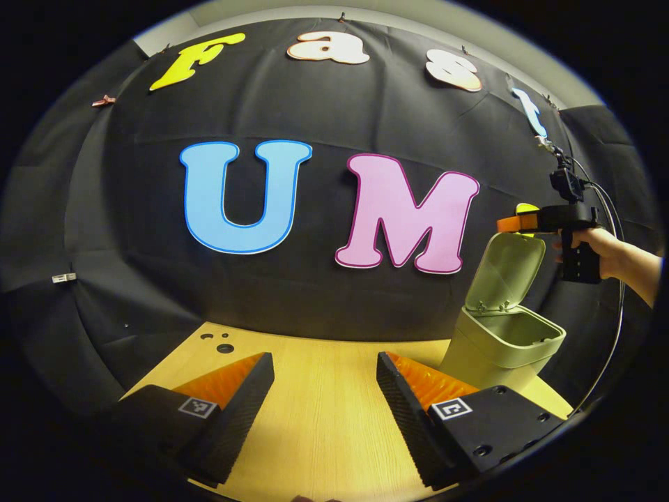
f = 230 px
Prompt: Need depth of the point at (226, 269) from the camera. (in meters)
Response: About 0.536 meters

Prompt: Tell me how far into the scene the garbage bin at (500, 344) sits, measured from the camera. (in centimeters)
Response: About 24.1 centimeters

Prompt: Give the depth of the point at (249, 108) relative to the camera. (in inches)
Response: About 16.4 inches

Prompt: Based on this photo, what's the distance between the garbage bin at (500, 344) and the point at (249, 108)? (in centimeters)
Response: About 75.0 centimeters

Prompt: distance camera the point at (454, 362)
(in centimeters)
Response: About 36.8 centimeters

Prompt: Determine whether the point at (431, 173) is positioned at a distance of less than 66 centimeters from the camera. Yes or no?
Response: Yes

